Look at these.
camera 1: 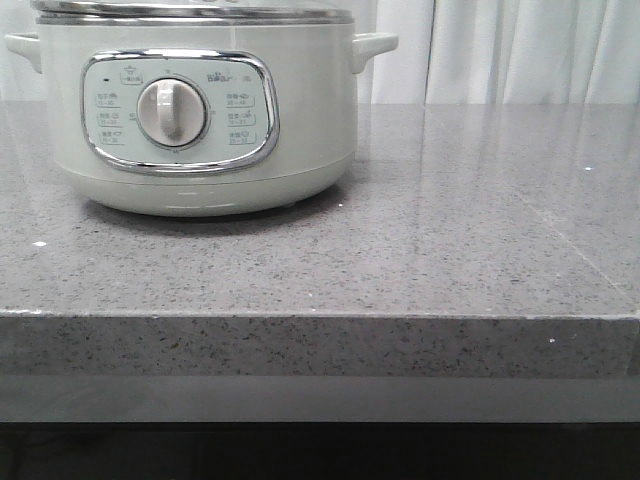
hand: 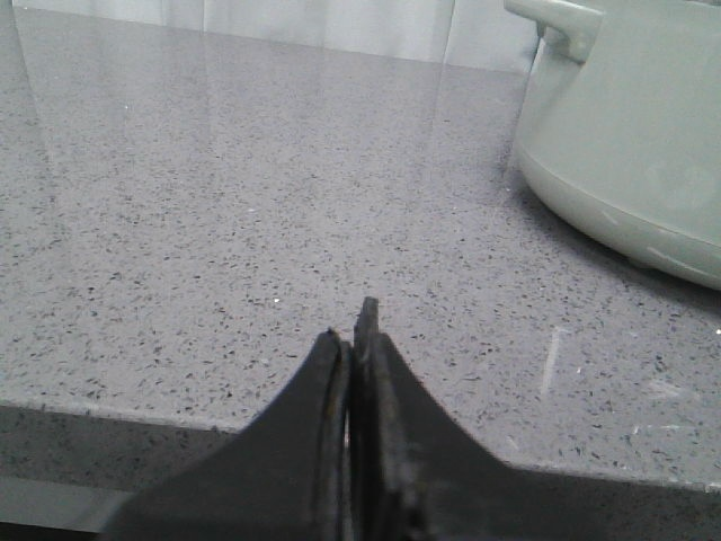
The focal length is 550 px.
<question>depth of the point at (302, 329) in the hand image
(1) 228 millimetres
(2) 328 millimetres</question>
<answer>1</answer>
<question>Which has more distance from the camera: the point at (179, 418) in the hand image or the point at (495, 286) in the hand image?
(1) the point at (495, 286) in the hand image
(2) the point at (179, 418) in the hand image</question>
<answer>1</answer>
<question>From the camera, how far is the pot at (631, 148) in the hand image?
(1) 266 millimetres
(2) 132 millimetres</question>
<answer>1</answer>
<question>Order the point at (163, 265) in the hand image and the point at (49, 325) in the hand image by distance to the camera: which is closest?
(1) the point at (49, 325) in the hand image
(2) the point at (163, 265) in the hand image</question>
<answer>1</answer>
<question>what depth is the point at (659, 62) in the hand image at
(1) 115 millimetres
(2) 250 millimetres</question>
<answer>2</answer>
